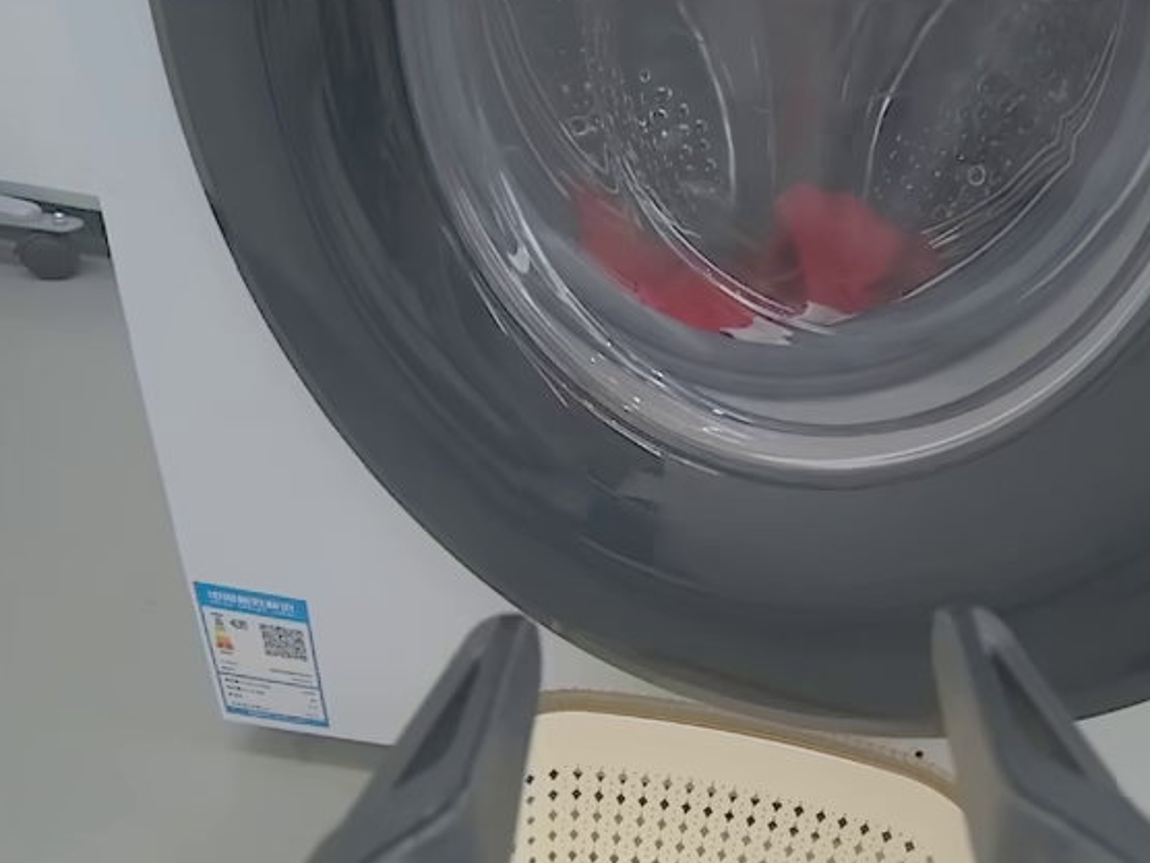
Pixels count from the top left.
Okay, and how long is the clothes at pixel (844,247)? About 73 mm
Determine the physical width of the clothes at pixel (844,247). About 51 mm
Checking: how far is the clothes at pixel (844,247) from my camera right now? About 487 mm
